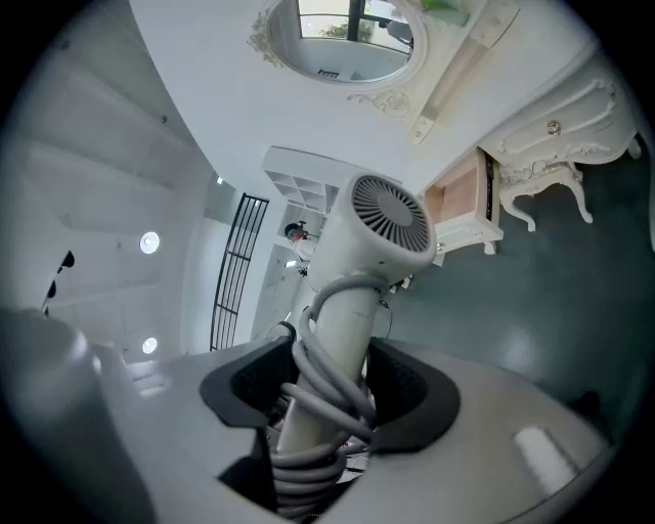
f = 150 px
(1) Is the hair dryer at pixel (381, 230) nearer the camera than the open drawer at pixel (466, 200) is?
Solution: yes
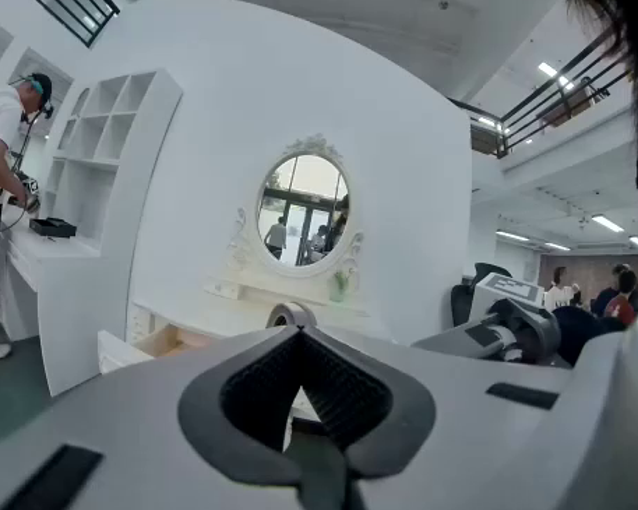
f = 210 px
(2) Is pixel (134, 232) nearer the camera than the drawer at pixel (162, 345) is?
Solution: no
